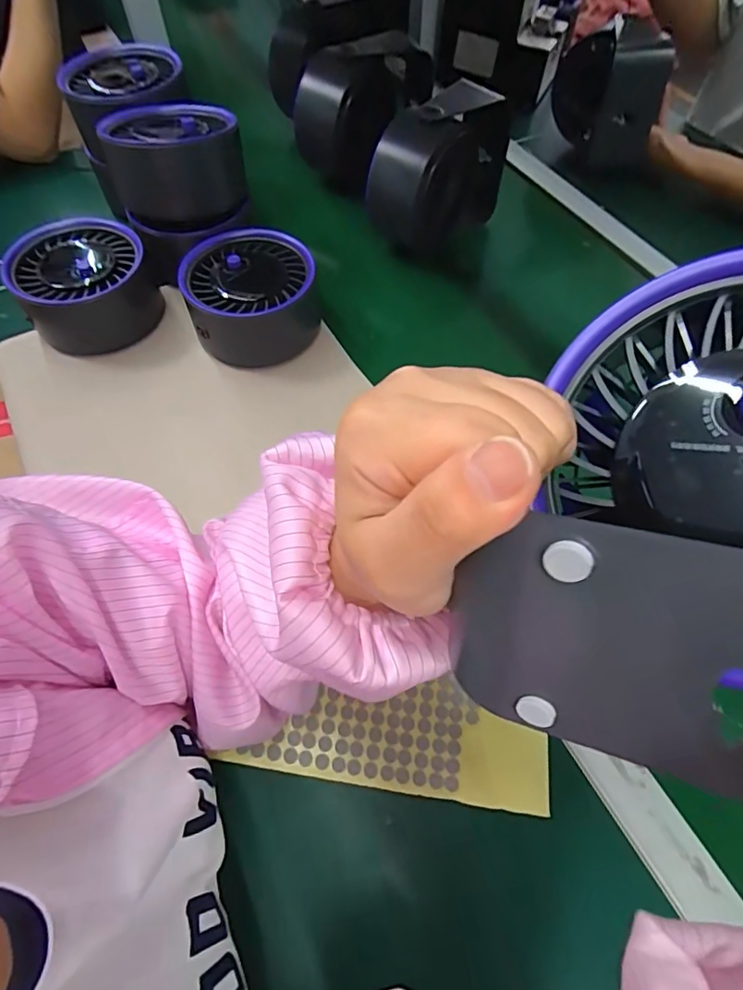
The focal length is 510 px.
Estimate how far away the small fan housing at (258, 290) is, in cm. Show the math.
Edges: (182, 296), (318, 296)
Actual size: about 14.9 cm
Size in the image = 318 - 182 = 136 px
Depth = focal length * actual size / size in the image = 510 * 14.9 / 136 = 55.9 cm
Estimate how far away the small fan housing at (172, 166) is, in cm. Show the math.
Edges: (107, 166), (245, 167)
Actual size: about 15.0 cm
Size in the image = sqrt((245 - 107)^2 + (167 - 166)^2) = 138 px
Depth = focal length * actual size / size in the image = 510 * 15.0 / 138 = 55.4 cm
